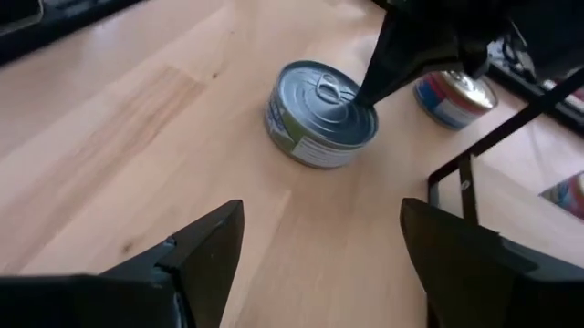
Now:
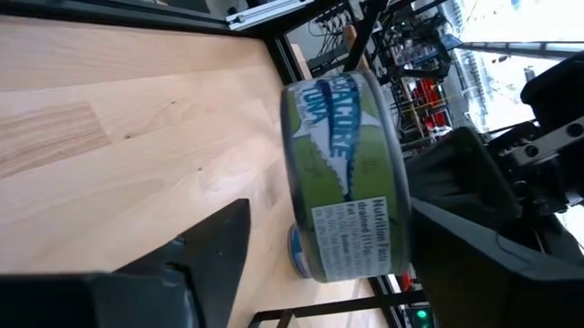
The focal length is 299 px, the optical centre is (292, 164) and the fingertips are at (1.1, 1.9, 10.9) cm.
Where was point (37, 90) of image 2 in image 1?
[128, 72]
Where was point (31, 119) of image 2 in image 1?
[138, 94]
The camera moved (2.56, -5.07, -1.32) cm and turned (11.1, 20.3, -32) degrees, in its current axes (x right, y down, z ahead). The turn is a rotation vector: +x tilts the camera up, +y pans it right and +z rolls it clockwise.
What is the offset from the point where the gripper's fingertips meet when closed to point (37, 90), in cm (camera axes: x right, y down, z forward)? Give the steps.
In image 1: (128, 72)
Lens distortion: small
With the camera's turn undone = (128, 72) rotated by (-11.1, -20.3, 32) degrees = (60, -1)
Disparity in y = -1 − 90 = -91 px
Pixels from centre = -1 − 164 = -165 px
Depth = (focal length × move down − pixels from centre × move ahead) ÷ disparity = (299 × (-5.07) − (-165) × (-1.32)) ÷ (-91) = (-1515.93 − 217.8) ÷ (-91) = -1733.73 ÷ (-91) = 19.1 cm
Right of the camera ≈ -16.5 cm
Down from the camera ≈ -4.8 cm
From the fingertips = (right, down, depth) − fingertips = (-16.5, -4.8, 19.1) − (1.1, 1.9, 10.9) = (-17.6, -6.7, 8.2) cm
Between the fingers? no
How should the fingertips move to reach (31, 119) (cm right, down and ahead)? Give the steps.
In image 1: (138, 94)
Lens distortion: small
With the camera's turn undone = (138, 94) rotated by (-11.1, -20.3, 32) degrees = (54, 25)
Disparity in y = 25 − 119 = -94 px
Pixels from centre = 25 − 164 = -139 px
Depth = (focal length × move down − pixels from centre × move ahead) ÷ disparity = (299 × (-5.07) − (-139) × (-1.32)) ÷ (-94) = (-1515.93 − 183.48) ÷ (-94) = -1699.41 ÷ (-94) = 18.1 cm
Right of the camera ≈ -16.0 cm
Down from the camera ≈ -2.8 cm
From the fingertips = (right, down, depth) − fingertips = (-16.0, -2.8, 18.1) − (1.1, 1.9, 10.9) = (-17.1, -4.7, 7.2) cm
Between the fingers? no
